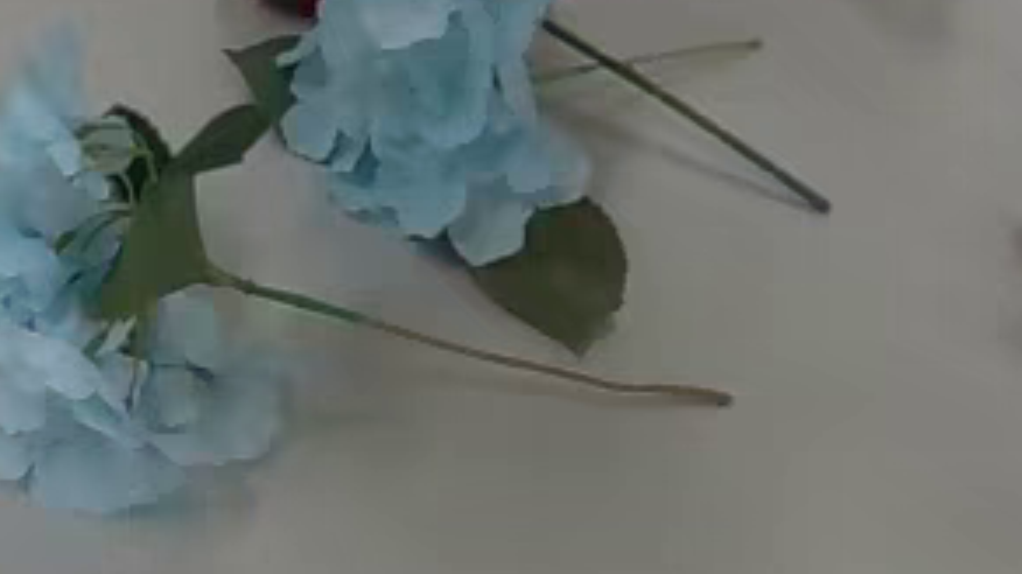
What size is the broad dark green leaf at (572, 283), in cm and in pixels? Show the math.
True size ≈ 5.2 cm
Edges: (529, 233), (607, 324)
Size in pixels = √((607 − 529)² + (324 − 233)²) = 120 px
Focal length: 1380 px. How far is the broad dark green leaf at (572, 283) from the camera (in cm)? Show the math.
Distance from the camera = focal length × true size / size in pixels = 1380 × 5.2 / 120 = 59.8 cm
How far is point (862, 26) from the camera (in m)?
0.754
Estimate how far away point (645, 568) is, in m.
0.496
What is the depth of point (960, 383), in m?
0.592
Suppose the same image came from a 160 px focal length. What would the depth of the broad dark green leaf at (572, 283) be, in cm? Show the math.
Distance from the camera = focal length × true size / size in pixels = 160 × 5.2 / 120 = 6.9 cm
